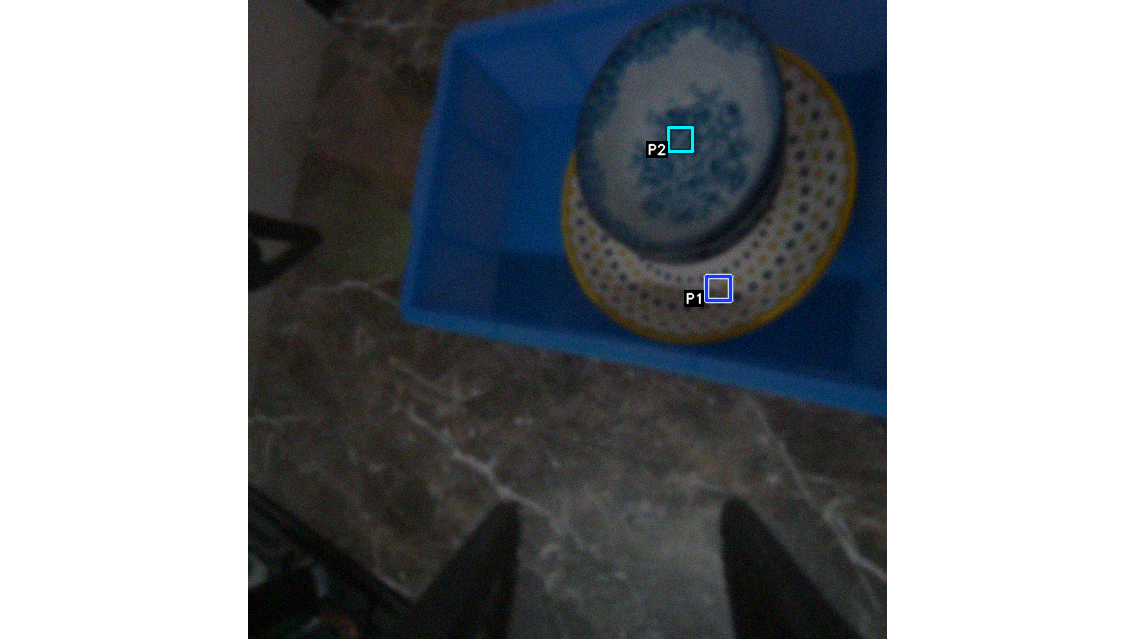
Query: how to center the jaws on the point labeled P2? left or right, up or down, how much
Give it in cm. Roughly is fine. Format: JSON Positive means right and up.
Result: {"right_cm": 4, "up_cm": 8}
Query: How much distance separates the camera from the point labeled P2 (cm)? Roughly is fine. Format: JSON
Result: {"value_cm": 23}
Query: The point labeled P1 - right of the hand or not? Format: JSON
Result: {"value": true}
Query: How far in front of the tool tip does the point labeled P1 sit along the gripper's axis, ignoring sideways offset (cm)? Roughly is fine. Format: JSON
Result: {"value_cm": 18}
